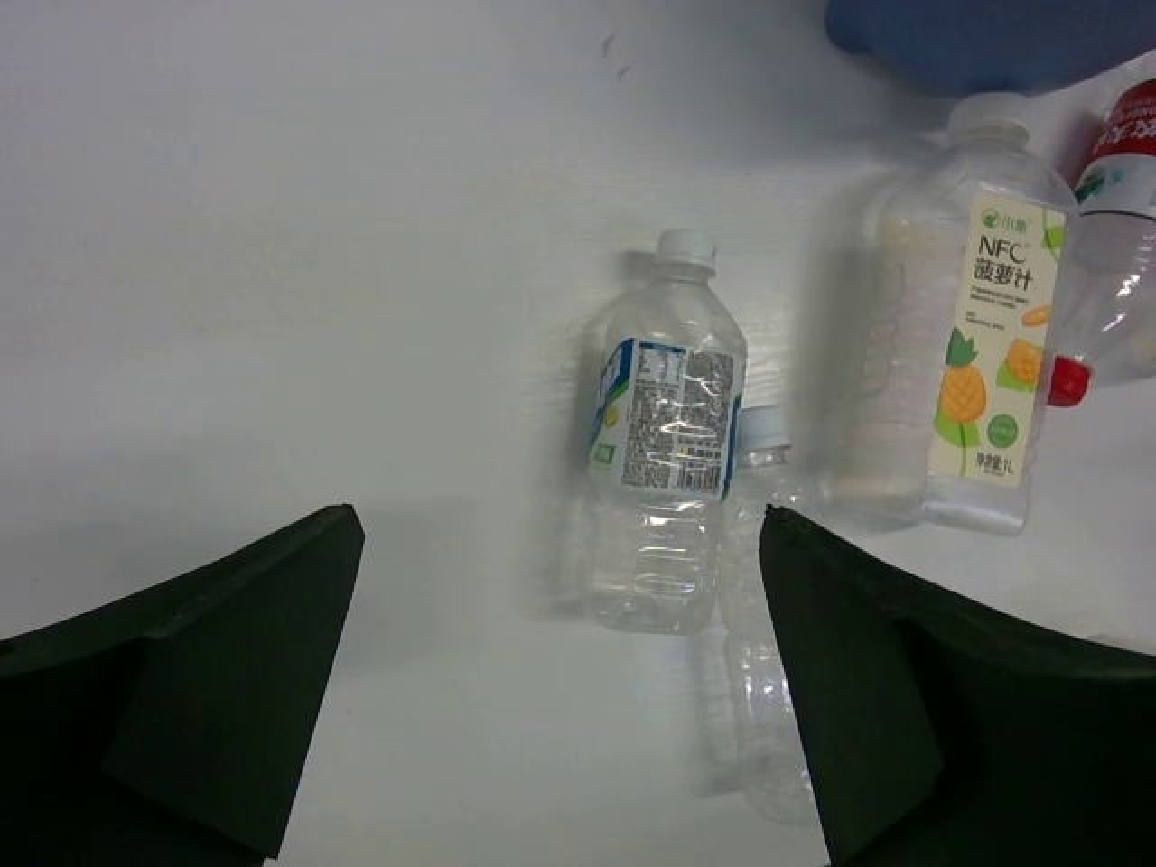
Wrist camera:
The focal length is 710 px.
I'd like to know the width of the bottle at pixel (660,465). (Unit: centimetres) Looks like 6.5 centimetres.
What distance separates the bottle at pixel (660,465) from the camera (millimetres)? The bottle at pixel (660,465) sits about 325 millimetres away.
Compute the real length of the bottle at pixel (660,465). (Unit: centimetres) Roughly 19.6 centimetres.
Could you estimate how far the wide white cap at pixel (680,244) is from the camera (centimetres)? Its depth is about 34.7 centimetres.
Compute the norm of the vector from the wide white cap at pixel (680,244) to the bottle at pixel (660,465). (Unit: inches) Best guess: 4.3 inches.
